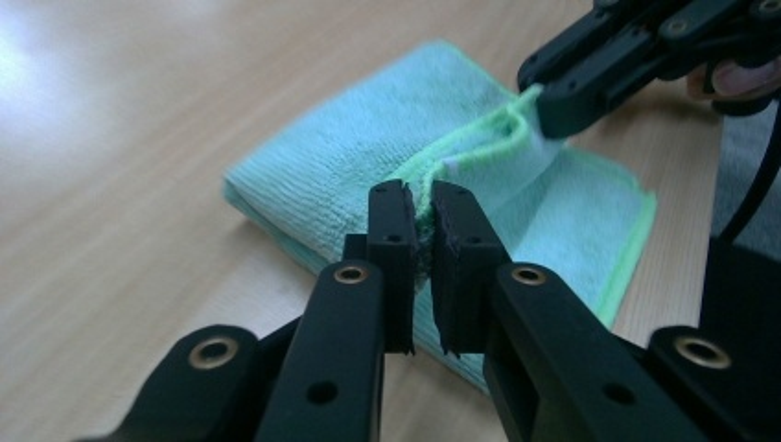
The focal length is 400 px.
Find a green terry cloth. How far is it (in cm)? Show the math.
Pixel: (437, 91)
Edges: (273, 138), (654, 207)
Apparent span = √((654 - 273)² + (207 - 138)²) = 387 px
True span ≈ 16.8 cm
Distance = focal length · true span / apparent span = 400 · 16.8 / 387 = 17.4 cm
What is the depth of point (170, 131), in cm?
18.4
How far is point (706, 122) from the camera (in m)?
0.222
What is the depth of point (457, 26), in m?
0.262
